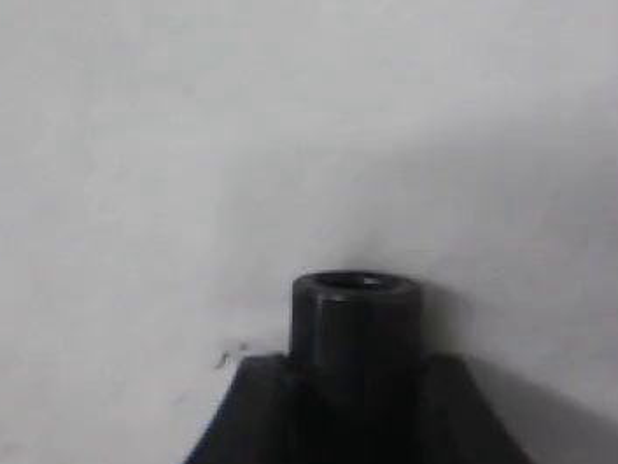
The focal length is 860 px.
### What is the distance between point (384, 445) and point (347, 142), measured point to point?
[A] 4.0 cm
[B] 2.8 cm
[A]

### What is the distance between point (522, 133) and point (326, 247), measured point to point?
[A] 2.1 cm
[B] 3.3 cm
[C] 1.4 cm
[B]

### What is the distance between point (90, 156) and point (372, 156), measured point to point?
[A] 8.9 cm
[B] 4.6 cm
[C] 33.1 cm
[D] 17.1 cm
[B]

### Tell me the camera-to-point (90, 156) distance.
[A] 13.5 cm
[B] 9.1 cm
[A]

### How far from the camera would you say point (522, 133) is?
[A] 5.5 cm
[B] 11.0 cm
[B]

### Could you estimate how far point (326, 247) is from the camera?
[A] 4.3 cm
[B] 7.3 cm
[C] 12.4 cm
[C]

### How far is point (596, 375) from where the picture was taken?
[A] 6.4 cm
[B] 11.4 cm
[B]

